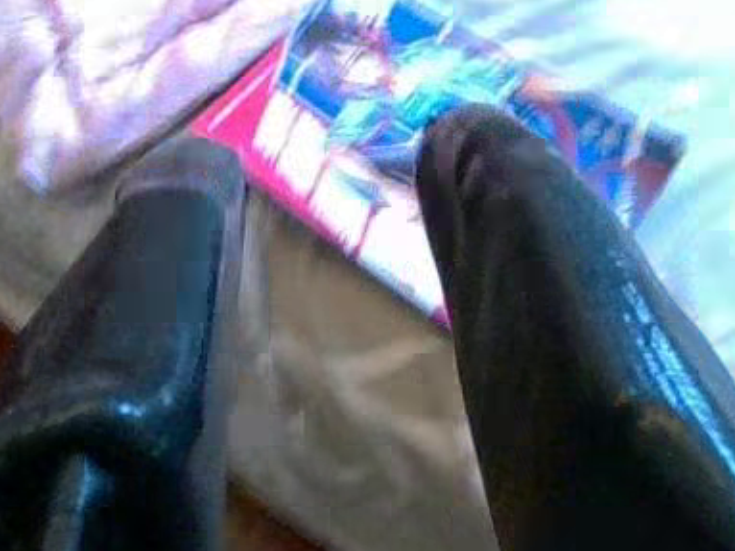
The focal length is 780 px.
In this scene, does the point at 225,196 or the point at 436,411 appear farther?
the point at 436,411

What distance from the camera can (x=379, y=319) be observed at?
1.218 feet

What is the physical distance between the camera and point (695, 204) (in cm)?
39.9

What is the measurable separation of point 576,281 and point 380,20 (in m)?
0.38

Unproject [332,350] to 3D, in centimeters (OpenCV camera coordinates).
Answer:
(-1.7, 3.6, 37.6)

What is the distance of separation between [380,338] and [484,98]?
0.14 metres

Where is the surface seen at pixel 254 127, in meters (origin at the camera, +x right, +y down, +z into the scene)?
(-0.058, -0.075, 0.386)

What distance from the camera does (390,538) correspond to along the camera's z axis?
464mm

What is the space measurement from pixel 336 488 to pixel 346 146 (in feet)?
0.65

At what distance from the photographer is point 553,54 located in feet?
1.44

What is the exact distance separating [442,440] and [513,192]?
0.30 m

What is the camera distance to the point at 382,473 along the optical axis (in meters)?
0.40

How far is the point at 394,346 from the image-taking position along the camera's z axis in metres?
0.37

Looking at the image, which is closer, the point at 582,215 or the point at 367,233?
the point at 582,215

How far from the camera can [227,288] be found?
0.07 meters

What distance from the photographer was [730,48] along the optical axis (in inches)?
17.65

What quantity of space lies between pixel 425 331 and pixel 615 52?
0.21 m

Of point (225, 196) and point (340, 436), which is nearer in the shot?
point (225, 196)

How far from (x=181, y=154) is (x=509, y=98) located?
345mm

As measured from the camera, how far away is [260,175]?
0.38 m

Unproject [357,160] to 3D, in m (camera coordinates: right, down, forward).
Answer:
(-0.005, -0.058, 0.385)
